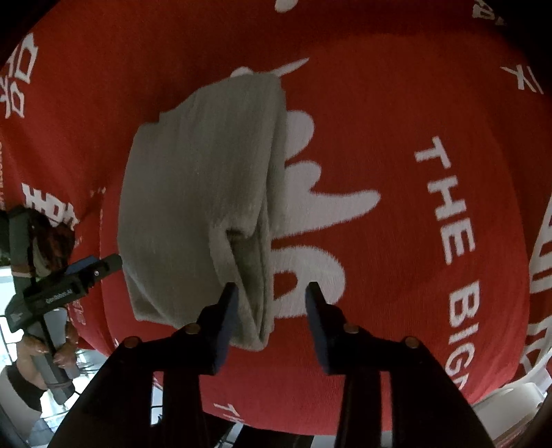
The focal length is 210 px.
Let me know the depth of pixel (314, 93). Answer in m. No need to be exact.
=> 0.18
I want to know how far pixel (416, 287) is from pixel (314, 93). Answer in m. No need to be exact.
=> 0.21
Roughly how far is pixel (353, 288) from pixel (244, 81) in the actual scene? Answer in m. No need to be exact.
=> 0.22
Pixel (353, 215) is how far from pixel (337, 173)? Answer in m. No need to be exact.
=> 0.04
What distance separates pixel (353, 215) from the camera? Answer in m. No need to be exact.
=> 0.16
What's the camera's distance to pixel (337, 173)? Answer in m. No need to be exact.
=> 0.17
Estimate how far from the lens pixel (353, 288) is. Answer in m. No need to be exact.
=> 0.15
